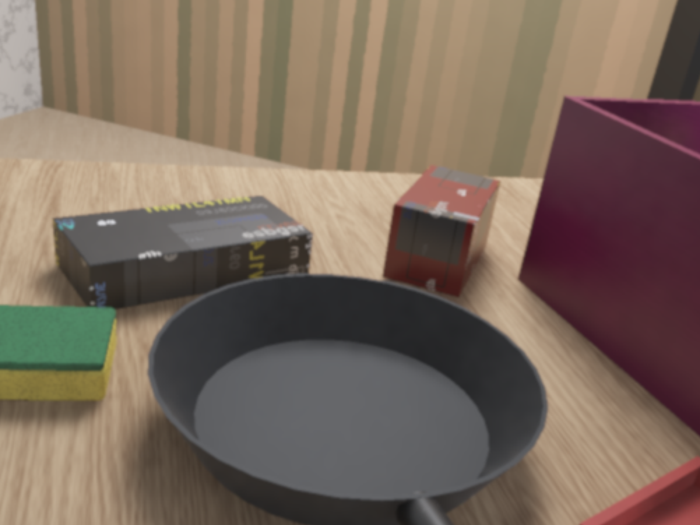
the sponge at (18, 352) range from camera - 45.9 centimetres
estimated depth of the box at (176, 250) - 58.4 centimetres
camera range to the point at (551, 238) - 66.0 centimetres
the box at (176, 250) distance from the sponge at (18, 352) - 15.5 centimetres
